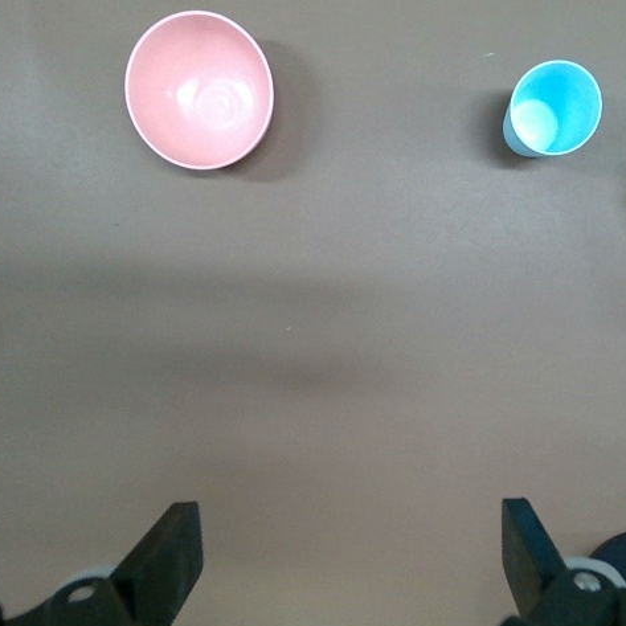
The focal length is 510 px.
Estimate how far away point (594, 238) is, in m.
0.53
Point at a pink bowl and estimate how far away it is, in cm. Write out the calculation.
Pixel: (200, 91)
Opposite edges: (125, 89), (273, 89)
Size in pixels = 273 - 125 = 148 px
Actual size: about 13.9 cm
Distance from the camera = focal length * actual size / size in pixels = 510 * 13.9 / 148 = 47.9 cm
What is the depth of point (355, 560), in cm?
59.8
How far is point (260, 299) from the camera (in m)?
0.55
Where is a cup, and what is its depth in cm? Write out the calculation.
Pixel: (552, 115)
Opposite edges: (552, 61), (552, 155)
Size in pixels = 155 - 61 = 94 px
Actual size: about 8.7 cm
Distance from the camera = focal length * actual size / size in pixels = 510 * 8.7 / 94 = 47.2 cm
